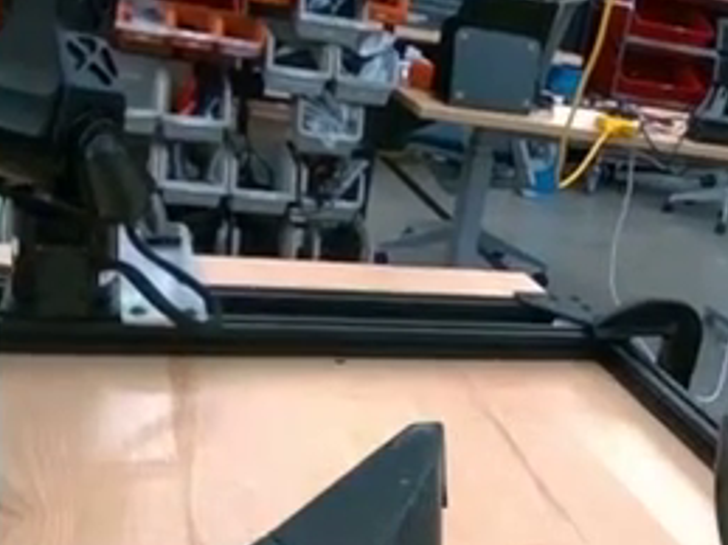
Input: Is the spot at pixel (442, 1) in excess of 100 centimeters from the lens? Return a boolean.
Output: True
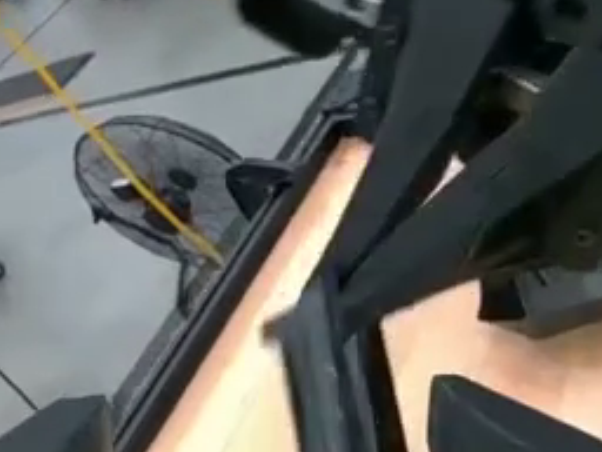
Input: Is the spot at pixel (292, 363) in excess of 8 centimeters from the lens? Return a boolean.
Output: True
